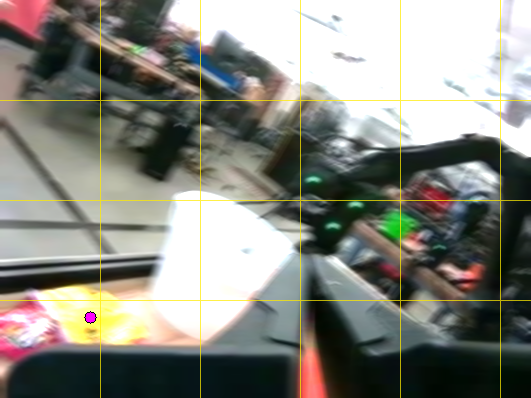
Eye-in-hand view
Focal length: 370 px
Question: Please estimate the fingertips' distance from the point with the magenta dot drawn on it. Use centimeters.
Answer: Approximately 28.1cm.

